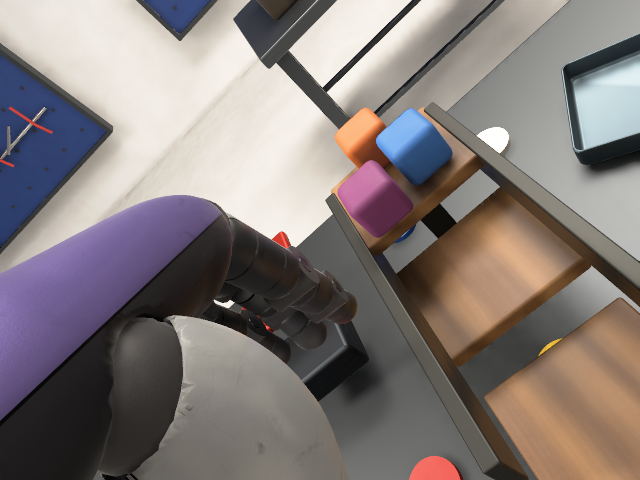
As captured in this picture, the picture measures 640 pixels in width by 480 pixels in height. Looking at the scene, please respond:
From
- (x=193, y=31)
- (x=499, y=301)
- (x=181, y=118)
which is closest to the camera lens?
(x=499, y=301)

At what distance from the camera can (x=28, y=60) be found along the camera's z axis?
332.2 centimetres

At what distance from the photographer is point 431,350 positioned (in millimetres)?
385

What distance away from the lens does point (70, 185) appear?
12.743 feet

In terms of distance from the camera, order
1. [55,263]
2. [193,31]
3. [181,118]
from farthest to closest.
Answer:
[181,118]
[193,31]
[55,263]

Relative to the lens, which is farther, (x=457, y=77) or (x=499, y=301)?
(x=457, y=77)

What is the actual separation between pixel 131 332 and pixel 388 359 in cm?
54.8

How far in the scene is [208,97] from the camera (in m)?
3.80

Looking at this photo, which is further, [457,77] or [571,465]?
[457,77]

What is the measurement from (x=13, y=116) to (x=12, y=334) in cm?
390.3

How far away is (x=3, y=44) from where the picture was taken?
3.23 m

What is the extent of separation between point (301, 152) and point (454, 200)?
196.1 cm

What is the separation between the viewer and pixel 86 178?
12.759 ft

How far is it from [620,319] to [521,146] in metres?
0.34

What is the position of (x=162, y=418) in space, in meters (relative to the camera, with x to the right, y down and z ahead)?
(-0.037, 0.042, 0.118)

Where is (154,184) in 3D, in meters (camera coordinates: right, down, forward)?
(-1.239, -0.416, 3.762)

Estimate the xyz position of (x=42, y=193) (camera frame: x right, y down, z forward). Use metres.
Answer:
(-2.046, -0.343, 3.704)

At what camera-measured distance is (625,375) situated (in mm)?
375

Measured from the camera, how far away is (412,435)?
56.6cm

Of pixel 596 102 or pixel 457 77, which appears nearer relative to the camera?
pixel 596 102

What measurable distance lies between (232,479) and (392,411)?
0.51 m

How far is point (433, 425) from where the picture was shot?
556 mm

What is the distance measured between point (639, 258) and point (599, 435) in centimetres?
22.4
